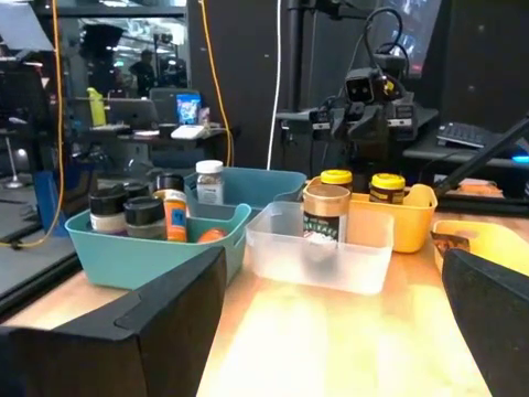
A grasp on the spice jar located at <387, 185> requires a jaw opening of about 4.9 cm.
